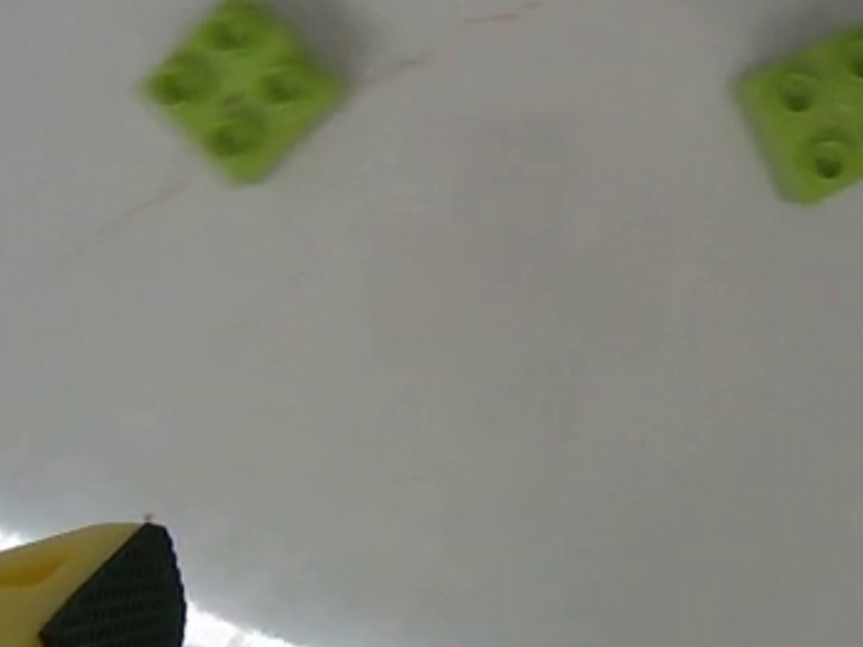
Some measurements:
**Question:** After trading the spots of the long lime green brick @ (242,85) and the small square lime lego brick @ (829,110), which way would the long lime green brick @ (242,85) have moved in the picture, left or right?
**Answer:** right

**Question:** Viewed in portrait after a clockwise quarter-turn, does the long lime green brick @ (242,85) lie toward the bottom or top?
**Answer:** top

**Question:** For someone behind the camera facing the same way, is the small square lime lego brick @ (829,110) on their right-hand side?
**Answer:** yes

